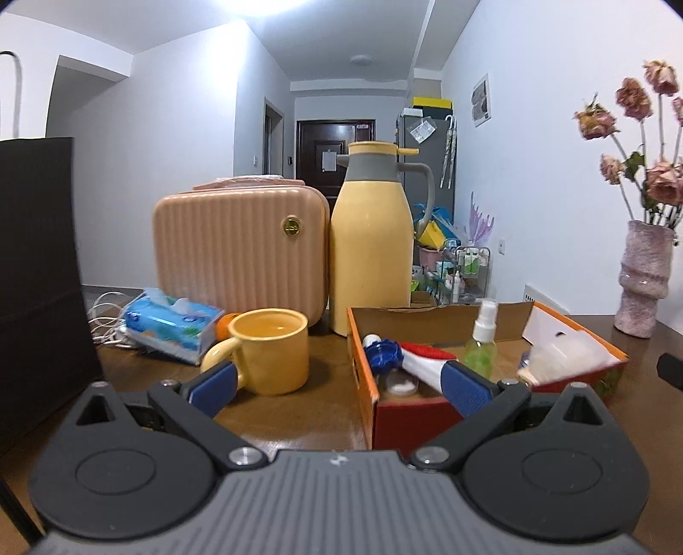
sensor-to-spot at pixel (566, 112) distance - 0.95 m
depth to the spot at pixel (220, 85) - 2.31 m
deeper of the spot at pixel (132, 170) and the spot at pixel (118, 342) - the spot at pixel (132, 170)
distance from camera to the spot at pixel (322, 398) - 0.36 m
